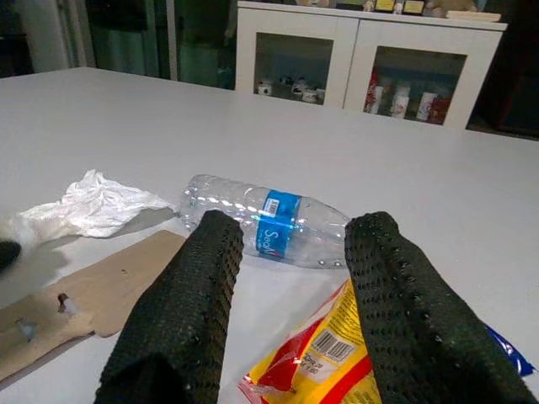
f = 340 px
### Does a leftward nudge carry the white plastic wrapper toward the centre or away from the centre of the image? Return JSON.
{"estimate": "away from the centre"}

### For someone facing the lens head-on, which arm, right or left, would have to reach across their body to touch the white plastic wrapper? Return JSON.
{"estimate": "left"}

